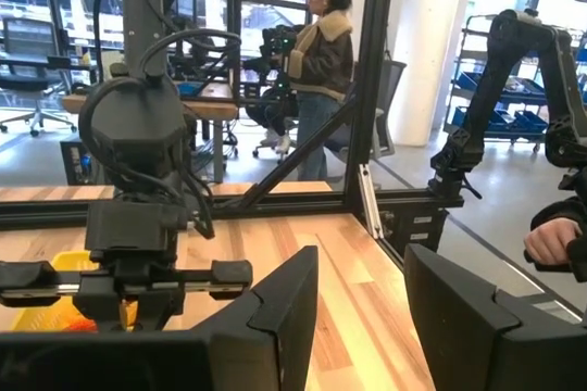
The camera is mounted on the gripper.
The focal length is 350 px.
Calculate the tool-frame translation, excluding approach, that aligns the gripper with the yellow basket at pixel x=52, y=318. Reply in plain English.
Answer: In the gripper's own frame, pointing the fingers straight at the yellow basket at pixel x=52, y=318 calls for a shift of 11.9 in to the left and 7.3 in down.
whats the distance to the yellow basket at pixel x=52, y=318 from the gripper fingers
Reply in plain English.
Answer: The yellow basket at pixel x=52, y=318 lies roughly 16.1 in from the fingertips.
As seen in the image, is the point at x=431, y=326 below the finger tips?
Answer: Yes.
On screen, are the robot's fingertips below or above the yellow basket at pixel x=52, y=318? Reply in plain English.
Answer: In the photo, the robot's fingertips are above the yellow basket at pixel x=52, y=318.
